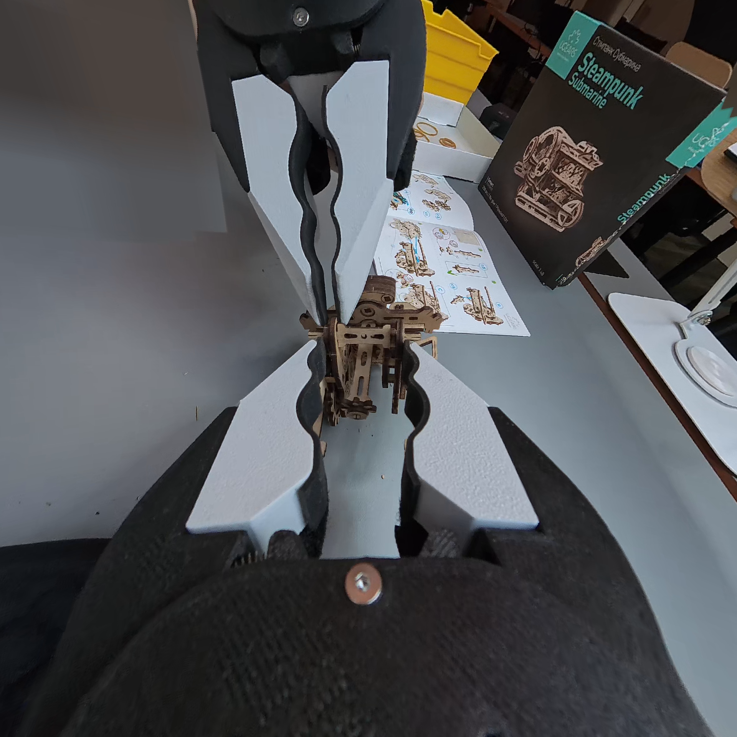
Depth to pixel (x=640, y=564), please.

19.7 cm

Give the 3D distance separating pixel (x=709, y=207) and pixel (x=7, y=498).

247.9 cm

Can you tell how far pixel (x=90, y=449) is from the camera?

14.3 cm

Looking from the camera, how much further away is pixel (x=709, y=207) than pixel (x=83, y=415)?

139.1 cm

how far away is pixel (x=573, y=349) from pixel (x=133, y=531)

34.4 cm

